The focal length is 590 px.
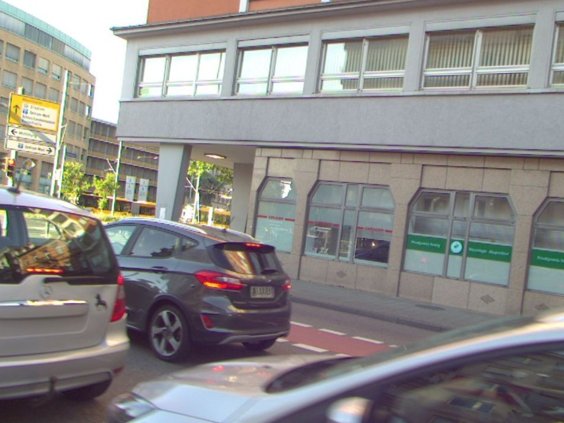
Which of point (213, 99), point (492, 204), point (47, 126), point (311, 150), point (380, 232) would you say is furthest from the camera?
point (47, 126)

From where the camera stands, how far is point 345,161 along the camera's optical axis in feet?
57.6

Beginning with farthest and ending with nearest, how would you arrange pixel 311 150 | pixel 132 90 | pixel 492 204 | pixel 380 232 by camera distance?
pixel 132 90, pixel 311 150, pixel 380 232, pixel 492 204

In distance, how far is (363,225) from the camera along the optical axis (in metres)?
17.2

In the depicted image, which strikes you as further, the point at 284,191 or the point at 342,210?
the point at 284,191

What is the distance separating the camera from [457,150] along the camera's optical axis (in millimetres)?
15238

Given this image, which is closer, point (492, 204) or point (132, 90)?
point (492, 204)

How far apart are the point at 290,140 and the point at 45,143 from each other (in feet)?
49.5

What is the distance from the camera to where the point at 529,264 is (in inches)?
559

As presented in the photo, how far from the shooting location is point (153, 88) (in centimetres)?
2287

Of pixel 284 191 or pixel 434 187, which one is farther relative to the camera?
pixel 284 191

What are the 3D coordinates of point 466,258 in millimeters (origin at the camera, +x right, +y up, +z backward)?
(4928, -1194, -15221)

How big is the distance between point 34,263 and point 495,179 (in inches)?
517

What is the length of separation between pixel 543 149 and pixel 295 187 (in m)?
7.61

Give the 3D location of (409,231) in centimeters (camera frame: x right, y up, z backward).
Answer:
(366, -56, -1646)

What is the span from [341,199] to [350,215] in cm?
56

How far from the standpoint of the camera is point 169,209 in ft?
71.4

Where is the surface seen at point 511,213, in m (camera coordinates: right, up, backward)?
(6.09, -0.04, -15.15)

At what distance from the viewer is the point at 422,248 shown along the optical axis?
15.9m

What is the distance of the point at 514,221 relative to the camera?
14.6 meters

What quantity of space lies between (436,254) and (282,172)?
581 cm

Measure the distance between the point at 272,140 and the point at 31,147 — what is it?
14.5 m

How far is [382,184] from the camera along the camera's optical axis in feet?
55.2
